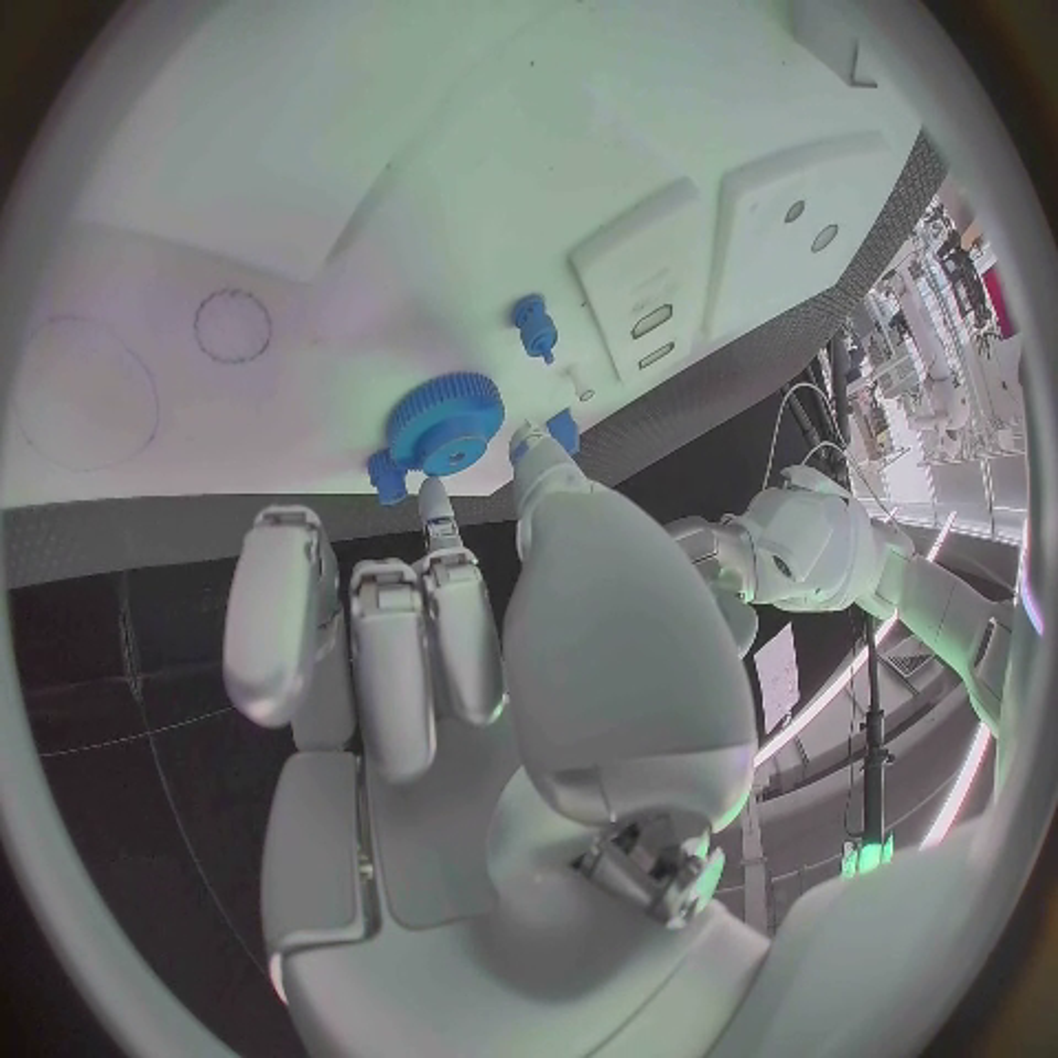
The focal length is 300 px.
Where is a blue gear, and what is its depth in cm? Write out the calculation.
Location: (446, 424)
Edge pixels: (433, 381), (456, 471)
Size in the image = √((456 - 433)² + (471 - 381)²) = 93 px
Physical size ≈ 4.2 cm
Distance from the camera = focal length × physical size / size in the image = 300 × 4.2 / 93 = 13.5 cm
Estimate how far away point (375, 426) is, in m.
0.127
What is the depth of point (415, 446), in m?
0.132
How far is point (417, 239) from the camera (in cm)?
6.2
